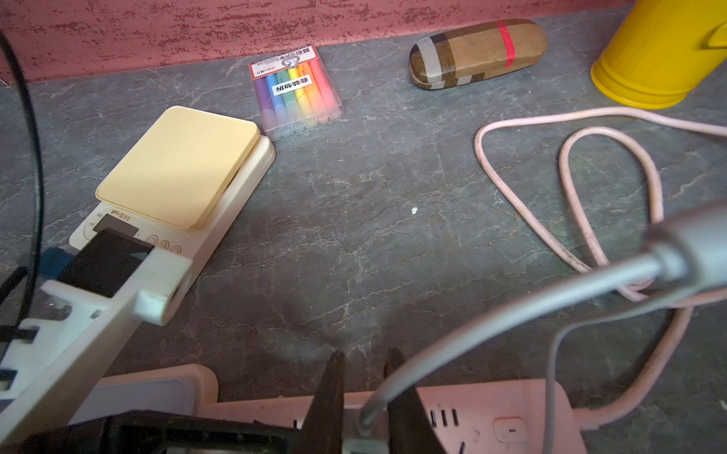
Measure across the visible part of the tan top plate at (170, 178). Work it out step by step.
Real span ≈ 12.1 cm
Edges: (143, 215), (210, 113)
Span in pixels = √((210 − 143)² + (215 − 113)²) = 122 px
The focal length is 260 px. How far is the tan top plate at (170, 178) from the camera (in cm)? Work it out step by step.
Distance from the camera = focal length × real span ÷ span in pixels = 260 × 12.1 ÷ 122 = 25.8 cm
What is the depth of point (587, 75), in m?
0.305
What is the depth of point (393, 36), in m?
0.378
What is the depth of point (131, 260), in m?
0.126
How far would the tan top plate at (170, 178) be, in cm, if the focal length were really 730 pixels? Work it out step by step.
Distance from the camera = focal length × real span ÷ span in pixels = 730 × 12.1 ÷ 122 = 72.4 cm
